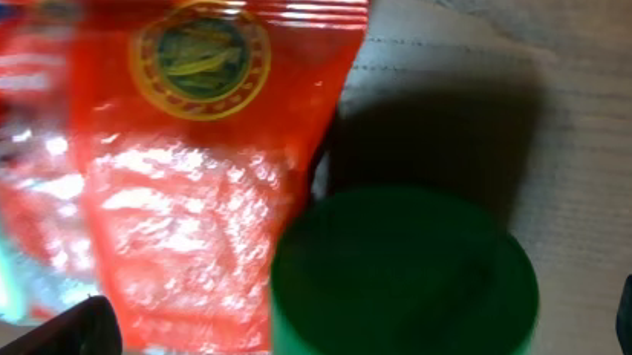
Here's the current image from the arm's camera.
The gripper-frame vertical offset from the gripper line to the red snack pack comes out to 0.052 meters up.
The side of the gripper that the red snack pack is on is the left.
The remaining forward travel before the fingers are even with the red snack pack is 0.039 meters.
